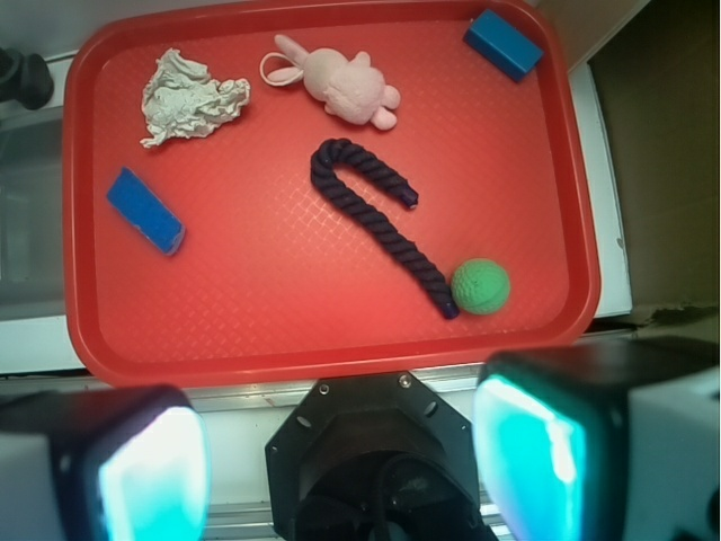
How far into the scene is the sponge at (x=144, y=211), counting from the camera?
A) 6.8 inches
B) 26.4 inches
C) 10.6 inches
D) 16.8 inches
Answer: C
Need depth of pixel (x=71, y=378) from the camera.
A) 2.2 inches
B) 11.0 inches
C) 3.7 inches
D) 6.4 inches
Answer: B
Give me the range from the camera to pixel (x=368, y=139).
A) 21.6 inches
B) 11.0 inches
C) 42.4 inches
D) 5.6 inches
Answer: B
